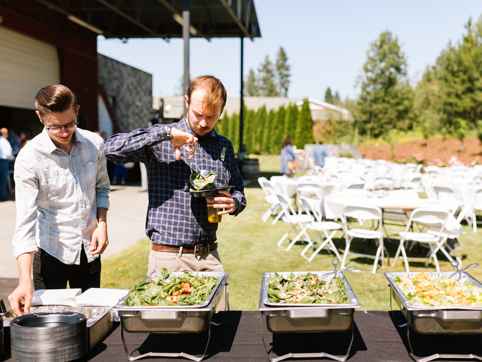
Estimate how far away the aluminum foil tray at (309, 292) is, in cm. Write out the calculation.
Opposite edges: (258, 306), (360, 304)
Physical size: about 37.2 cm
Size in pixels = sqrt((360 - 258)^2 + (306 - 304)^2) = 102 px
Focal length: about 400 px
Distance = focal length * physical size / size in pixels = 400 * 37.2 / 102 = 145.9 cm
